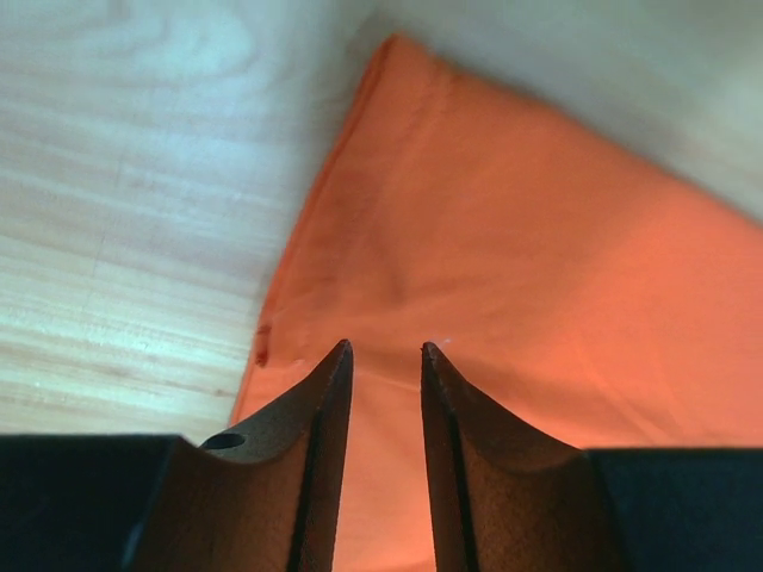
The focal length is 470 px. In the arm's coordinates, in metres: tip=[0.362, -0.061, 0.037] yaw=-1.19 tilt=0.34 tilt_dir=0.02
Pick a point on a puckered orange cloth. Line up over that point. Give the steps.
Puckered orange cloth: pixel (589, 288)
Going straight down, the gripper lands at: (378, 309)
Offset right in the image ≈ 0.080 m
Offset up in the image ≈ 0.004 m
Image right, in the arm's axes = (cos(yaw), sin(yaw)) = (cos(-1.19), sin(-1.19)) = (0.372, -0.928)
Image up, in the arm's axes = (-sin(yaw), cos(yaw)) = (0.928, 0.372)
Move = offset right · image right + offset up · image up = 0.080 · (0.372, -0.928) + 0.004 · (0.928, 0.372) = (0.033, -0.073) m
Target = tip + move = (0.362, -0.061) + (0.033, -0.073) = (0.395, -0.134) m
Length of the move = √(0.033² + (-0.073)²) = 0.080 m
Lined up before moving (within 0.02 m)? 0.080 ≥ 0.02, so no
